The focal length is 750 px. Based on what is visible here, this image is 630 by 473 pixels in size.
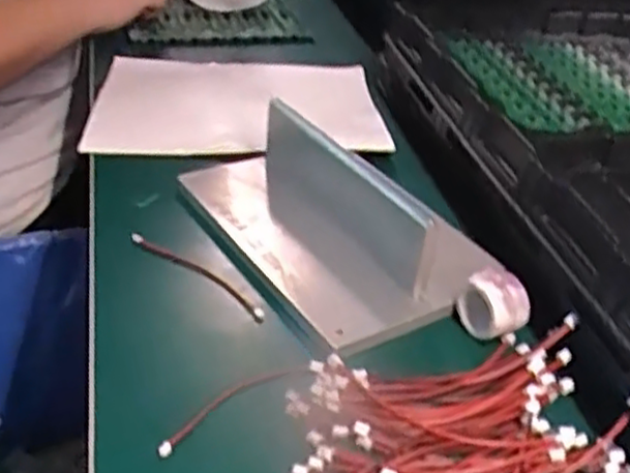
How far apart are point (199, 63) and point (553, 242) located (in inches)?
15.97

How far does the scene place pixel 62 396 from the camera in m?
0.78

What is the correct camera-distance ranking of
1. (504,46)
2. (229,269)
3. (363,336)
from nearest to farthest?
(363,336), (229,269), (504,46)

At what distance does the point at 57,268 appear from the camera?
714 mm

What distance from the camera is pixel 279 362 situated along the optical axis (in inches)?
15.37

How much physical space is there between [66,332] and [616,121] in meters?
0.53

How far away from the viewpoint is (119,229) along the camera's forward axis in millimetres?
485

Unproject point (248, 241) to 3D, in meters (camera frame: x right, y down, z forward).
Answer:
(-0.041, 0.003, 0.467)

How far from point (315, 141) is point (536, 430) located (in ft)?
0.78

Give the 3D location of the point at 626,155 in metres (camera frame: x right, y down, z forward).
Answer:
(0.212, -0.055, 0.506)

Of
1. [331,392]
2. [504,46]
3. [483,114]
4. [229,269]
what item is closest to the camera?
[331,392]

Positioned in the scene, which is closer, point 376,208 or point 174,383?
point 174,383

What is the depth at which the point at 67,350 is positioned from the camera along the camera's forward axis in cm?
74.8

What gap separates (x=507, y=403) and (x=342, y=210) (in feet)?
0.55

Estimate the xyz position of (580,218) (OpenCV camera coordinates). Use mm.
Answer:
(146, -10, 409)

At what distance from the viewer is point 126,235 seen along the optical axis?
475mm

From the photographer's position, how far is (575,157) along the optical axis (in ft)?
1.62

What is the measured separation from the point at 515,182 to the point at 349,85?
0.28 m

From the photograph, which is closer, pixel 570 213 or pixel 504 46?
pixel 570 213

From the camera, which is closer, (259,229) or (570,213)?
(570,213)

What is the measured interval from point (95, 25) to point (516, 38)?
39.8cm

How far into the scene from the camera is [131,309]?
43.4cm

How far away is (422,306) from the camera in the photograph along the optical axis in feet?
1.41
